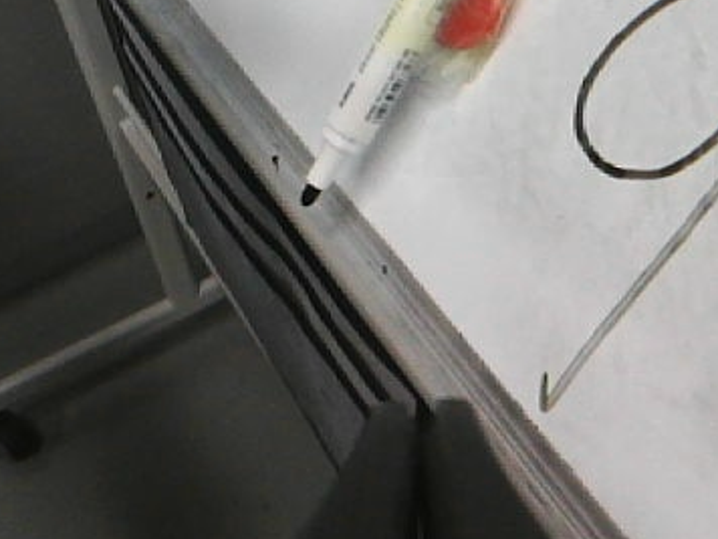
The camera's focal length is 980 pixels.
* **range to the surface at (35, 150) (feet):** 4.2
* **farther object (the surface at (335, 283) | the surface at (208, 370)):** surface at (208, 370)
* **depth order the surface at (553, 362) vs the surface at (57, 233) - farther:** surface at (57, 233)
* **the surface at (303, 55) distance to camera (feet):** 1.1
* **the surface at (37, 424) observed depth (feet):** 4.5
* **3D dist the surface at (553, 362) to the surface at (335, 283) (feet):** 0.3
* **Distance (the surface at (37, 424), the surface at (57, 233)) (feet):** 0.8
